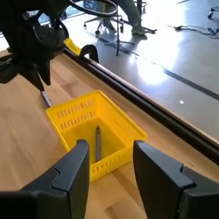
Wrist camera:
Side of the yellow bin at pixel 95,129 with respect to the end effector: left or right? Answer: Should be left.
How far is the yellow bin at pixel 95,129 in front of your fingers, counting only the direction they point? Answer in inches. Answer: About 10.4 inches, forward only.
